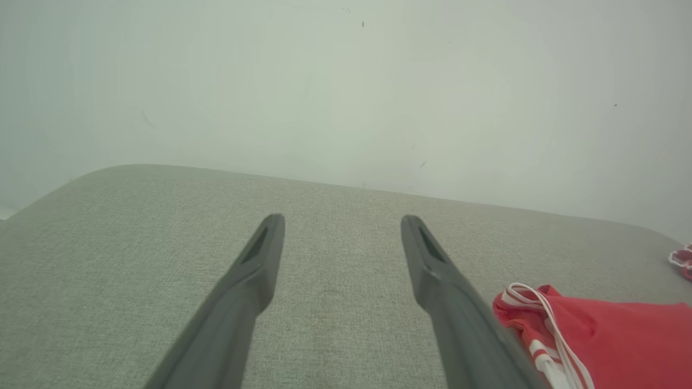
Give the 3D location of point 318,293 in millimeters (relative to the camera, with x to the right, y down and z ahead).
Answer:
(-23, 86, 246)

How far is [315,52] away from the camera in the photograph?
1.806 ft

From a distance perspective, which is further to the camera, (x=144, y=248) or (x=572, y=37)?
(x=572, y=37)

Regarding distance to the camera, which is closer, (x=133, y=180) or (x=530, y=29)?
(x=133, y=180)

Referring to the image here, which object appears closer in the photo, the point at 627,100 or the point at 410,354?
the point at 410,354

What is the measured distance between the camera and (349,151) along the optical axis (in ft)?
2.090

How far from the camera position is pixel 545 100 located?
24.51 inches

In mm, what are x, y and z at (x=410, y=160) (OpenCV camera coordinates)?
(143, -75, 657)

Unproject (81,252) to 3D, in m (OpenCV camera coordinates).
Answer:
(-0.246, 0.053, 0.249)

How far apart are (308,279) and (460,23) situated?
0.541m

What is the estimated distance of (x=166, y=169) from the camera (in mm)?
445

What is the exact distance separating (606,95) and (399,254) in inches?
25.35

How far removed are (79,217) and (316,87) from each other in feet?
1.425

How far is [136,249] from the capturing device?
0.857 ft

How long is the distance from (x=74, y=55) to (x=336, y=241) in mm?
615

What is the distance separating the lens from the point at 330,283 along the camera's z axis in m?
0.258

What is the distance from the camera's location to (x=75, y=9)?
48.2 cm

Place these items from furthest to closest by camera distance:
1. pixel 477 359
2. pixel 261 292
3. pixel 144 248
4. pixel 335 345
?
pixel 144 248 → pixel 335 345 → pixel 261 292 → pixel 477 359

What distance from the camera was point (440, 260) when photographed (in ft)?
0.282

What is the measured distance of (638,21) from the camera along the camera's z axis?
1.853 ft

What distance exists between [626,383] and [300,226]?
302 millimetres

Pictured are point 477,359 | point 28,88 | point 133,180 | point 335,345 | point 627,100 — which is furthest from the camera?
point 627,100

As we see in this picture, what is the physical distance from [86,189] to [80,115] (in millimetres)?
318
